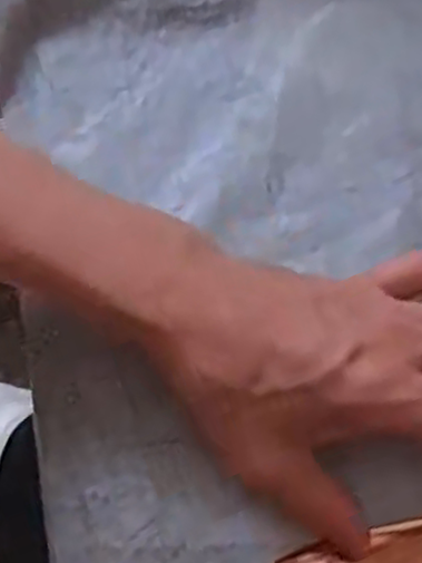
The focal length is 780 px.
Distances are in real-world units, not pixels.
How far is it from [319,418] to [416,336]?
0.166ft

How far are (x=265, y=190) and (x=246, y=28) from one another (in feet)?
0.272

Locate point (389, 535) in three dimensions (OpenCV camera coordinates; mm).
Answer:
(76, 108, 318)

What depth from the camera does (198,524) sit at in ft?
1.063

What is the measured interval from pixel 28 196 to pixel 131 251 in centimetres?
4.4

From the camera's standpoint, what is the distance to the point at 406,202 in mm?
358

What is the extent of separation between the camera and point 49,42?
0.392 metres

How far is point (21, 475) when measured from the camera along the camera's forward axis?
0.417 meters

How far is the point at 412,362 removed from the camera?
0.280 m

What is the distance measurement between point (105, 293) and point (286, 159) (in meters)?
0.132

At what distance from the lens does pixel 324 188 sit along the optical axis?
14.24 inches

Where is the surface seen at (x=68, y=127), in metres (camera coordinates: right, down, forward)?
(-0.067, -0.072, 0.380)

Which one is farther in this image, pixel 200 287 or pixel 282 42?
pixel 282 42

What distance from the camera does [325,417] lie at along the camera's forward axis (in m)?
0.276

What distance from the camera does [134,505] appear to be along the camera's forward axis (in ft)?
1.075

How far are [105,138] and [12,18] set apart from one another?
2.96 inches

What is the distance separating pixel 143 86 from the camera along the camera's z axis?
379mm

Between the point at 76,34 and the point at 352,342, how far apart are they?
0.214 meters

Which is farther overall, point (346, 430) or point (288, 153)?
point (288, 153)

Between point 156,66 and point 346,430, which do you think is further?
point 156,66

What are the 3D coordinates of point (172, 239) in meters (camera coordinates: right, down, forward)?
(-0.014, -0.015, 0.295)
